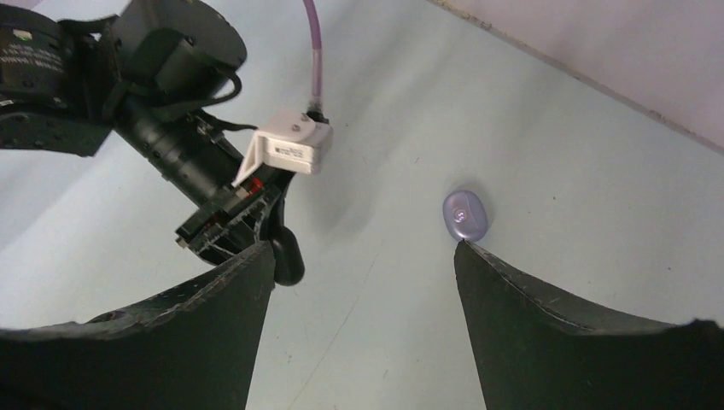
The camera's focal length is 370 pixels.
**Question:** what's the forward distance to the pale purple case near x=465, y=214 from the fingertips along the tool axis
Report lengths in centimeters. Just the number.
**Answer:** 18.1

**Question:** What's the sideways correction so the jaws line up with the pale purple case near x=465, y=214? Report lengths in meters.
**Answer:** right by 0.117

